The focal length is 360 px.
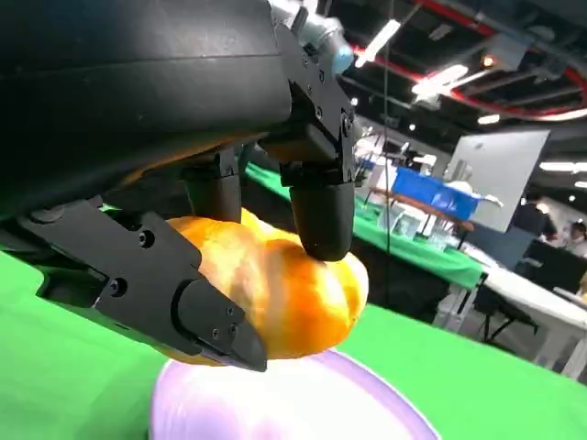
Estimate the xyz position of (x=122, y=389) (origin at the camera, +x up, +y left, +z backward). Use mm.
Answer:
(-105, 109, -222)

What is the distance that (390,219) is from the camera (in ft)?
3.128

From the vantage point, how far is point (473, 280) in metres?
0.931

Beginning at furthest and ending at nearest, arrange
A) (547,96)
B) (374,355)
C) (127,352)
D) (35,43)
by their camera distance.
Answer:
(547,96) → (374,355) → (127,352) → (35,43)

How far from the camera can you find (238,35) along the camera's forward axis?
0.249 ft

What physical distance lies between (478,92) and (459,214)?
528.2 centimetres

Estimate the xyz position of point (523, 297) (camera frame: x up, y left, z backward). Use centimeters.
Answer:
(-22.1, -64.7, -103.1)

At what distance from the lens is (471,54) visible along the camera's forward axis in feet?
15.148

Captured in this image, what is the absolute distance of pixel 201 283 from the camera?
9.9 cm

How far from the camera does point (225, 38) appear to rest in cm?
7.2

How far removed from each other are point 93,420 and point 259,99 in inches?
8.04

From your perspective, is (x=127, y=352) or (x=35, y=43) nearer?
(x=35, y=43)

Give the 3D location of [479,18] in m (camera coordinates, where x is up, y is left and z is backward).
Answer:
(2.128, -1.887, -3.732)

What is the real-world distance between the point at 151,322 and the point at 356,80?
6359mm

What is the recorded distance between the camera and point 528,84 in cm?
497.9

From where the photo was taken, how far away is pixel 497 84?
498.8cm

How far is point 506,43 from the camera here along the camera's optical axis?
13.325ft

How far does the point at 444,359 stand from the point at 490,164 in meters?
1.136

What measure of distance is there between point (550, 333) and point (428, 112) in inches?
220.83

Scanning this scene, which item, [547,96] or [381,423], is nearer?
[381,423]

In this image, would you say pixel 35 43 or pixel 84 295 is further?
pixel 84 295

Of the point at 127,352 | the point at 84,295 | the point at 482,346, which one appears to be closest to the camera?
the point at 84,295

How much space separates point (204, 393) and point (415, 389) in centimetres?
22.7
